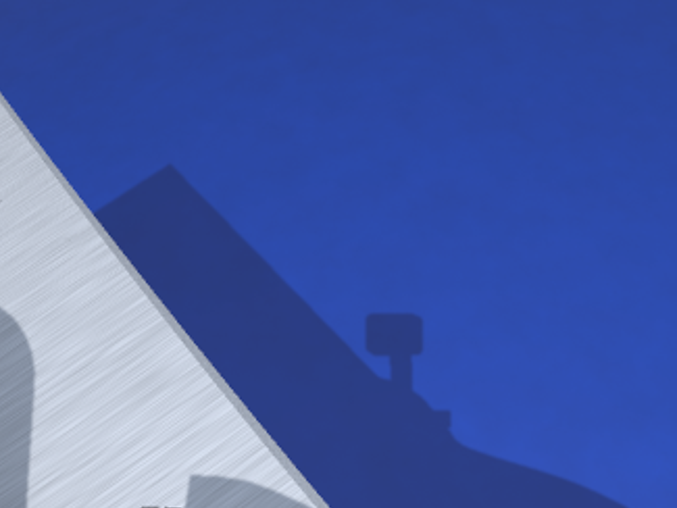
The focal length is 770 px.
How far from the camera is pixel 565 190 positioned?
96.6cm

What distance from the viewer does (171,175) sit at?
105.8cm

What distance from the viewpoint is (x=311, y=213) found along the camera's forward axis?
3.242ft

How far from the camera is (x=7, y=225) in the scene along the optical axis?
0.575 feet

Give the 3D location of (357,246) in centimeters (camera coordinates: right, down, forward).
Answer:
(2.3, -0.9, 94.8)

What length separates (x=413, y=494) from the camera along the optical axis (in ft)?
2.465

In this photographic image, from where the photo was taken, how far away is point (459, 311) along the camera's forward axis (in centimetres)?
87.6

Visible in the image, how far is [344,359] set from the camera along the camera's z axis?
2.804 feet

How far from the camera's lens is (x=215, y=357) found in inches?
34.37

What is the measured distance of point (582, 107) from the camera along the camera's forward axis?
105.4cm
